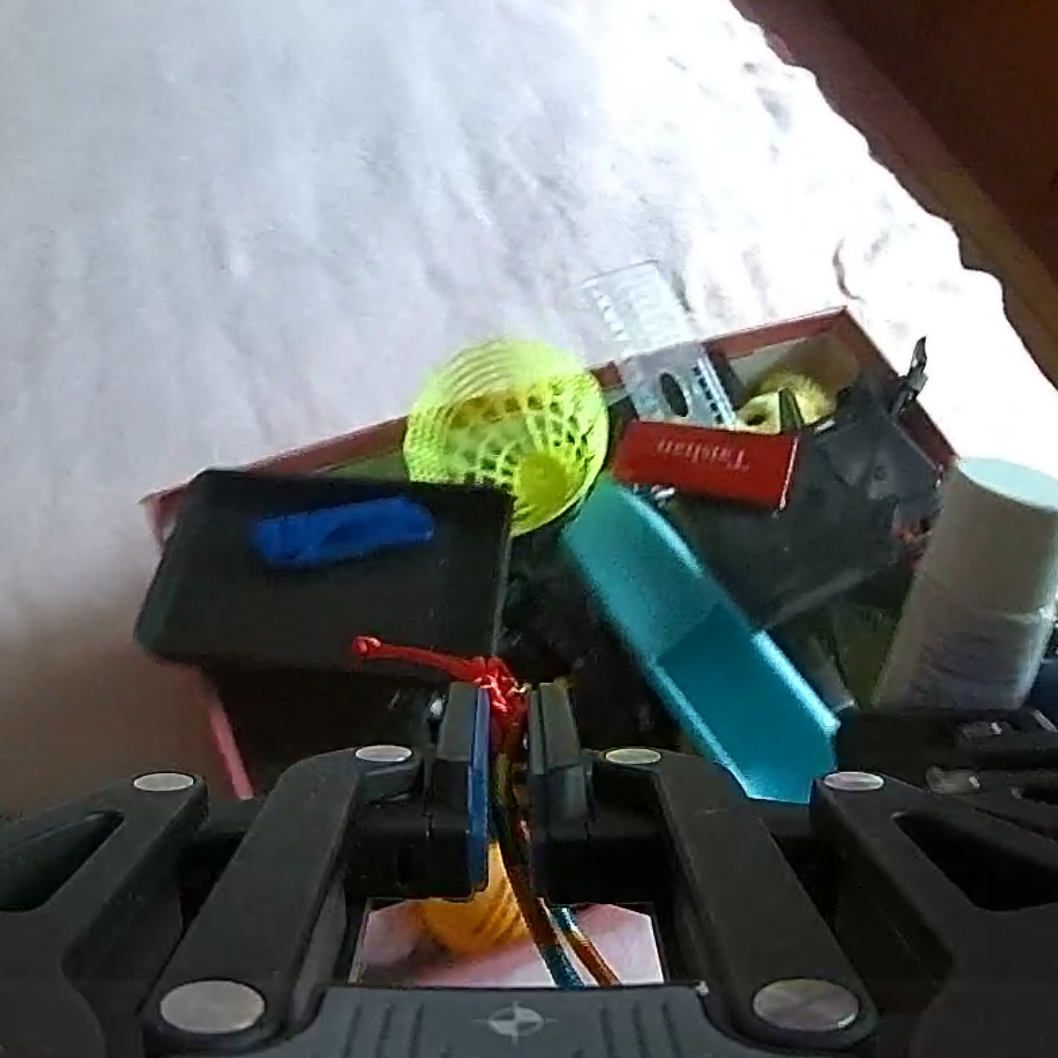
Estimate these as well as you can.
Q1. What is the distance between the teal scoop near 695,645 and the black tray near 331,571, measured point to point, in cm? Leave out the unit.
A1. 10.5

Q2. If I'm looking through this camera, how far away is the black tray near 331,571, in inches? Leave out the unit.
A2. 10.7

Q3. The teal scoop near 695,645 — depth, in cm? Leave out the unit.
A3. 28.4

